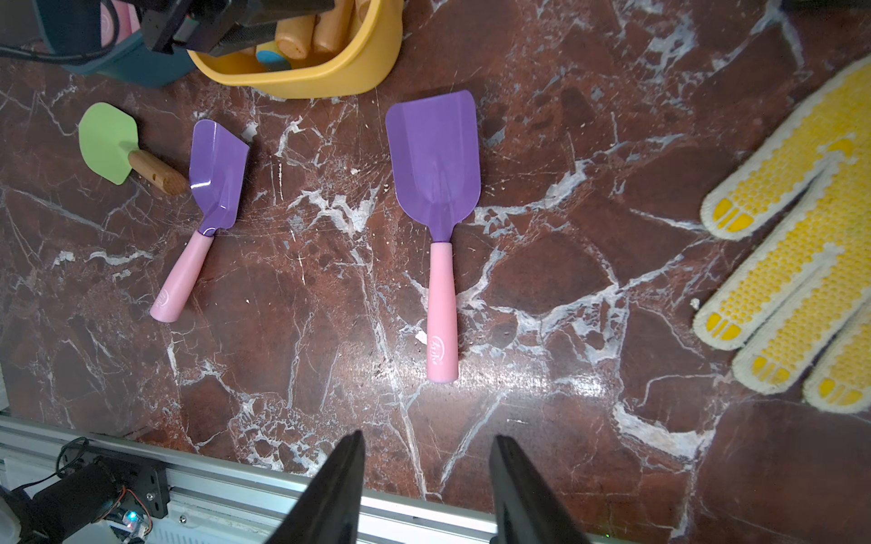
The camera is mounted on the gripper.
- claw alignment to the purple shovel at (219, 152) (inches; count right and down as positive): [-8, -2]
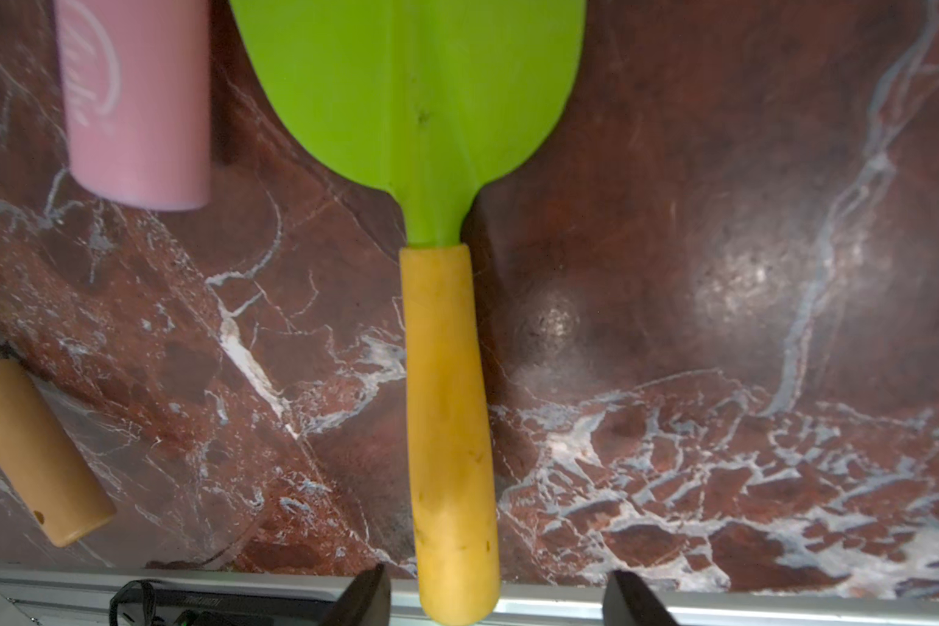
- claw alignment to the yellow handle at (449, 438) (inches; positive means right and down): [+0, -1]
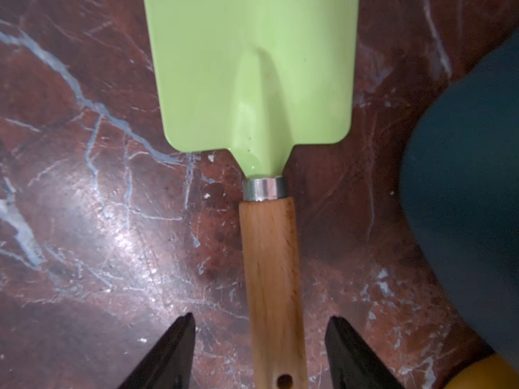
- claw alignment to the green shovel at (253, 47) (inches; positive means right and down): [+0, -4]
